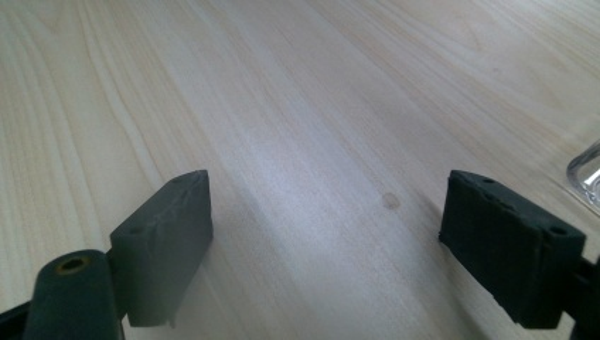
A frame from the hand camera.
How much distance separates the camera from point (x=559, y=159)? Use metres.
~0.12m
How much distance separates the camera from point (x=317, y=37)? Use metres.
~0.15m
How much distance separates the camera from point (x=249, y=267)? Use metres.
~0.10m
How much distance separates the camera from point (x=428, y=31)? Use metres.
~0.15m
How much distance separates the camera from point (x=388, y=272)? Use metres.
~0.10m
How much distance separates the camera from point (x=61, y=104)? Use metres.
~0.13m
